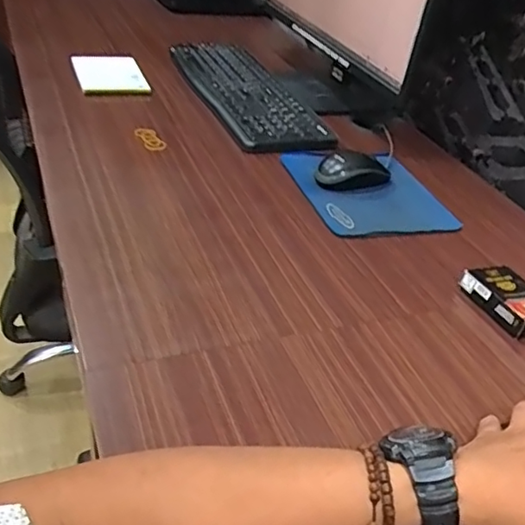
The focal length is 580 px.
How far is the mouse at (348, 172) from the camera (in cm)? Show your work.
Edge pixels: (314, 173), (390, 173)
Physical size: about 10.0 cm
Size in pixels = 390 - 314 = 76 px
Distance = focal length * physical size / size in pixels = 580 * 10.0 / 76 = 76.3 cm
